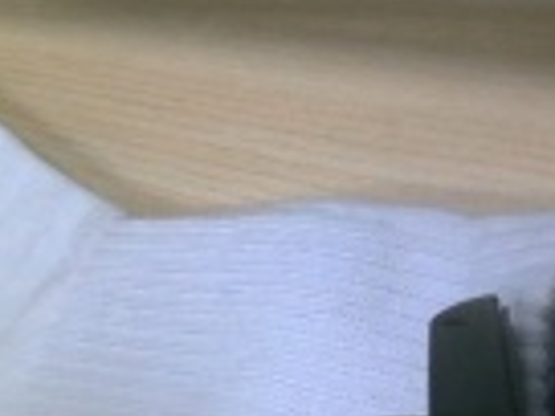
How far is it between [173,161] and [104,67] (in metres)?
0.039

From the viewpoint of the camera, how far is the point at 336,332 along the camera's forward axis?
4.72 inches

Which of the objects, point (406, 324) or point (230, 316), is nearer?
point (406, 324)

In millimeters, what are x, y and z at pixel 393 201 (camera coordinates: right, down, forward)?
(20, -1, 153)

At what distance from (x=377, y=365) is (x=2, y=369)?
91 mm

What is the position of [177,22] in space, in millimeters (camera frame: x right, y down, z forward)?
(-21, -40, 209)

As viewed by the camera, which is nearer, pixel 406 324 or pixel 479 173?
pixel 406 324

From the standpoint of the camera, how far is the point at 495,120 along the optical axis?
0.485 ft

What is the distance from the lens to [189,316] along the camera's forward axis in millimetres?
148

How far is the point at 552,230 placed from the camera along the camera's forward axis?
10.4 centimetres

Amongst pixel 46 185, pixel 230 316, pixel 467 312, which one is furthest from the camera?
pixel 46 185

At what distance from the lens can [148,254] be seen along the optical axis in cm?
16.8

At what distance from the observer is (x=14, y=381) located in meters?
0.172

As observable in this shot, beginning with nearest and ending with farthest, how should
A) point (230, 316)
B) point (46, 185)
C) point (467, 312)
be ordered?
point (467, 312), point (230, 316), point (46, 185)

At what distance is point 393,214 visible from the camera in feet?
0.422

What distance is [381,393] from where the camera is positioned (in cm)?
10.9

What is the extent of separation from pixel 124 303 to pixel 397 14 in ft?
0.240

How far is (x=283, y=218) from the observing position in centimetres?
14.7

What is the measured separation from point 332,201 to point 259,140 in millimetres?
25

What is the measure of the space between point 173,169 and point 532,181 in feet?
0.259

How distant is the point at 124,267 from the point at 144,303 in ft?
0.044

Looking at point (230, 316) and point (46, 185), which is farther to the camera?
point (46, 185)

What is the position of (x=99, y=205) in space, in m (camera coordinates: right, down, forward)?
(-0.035, 0.000, 0.190)
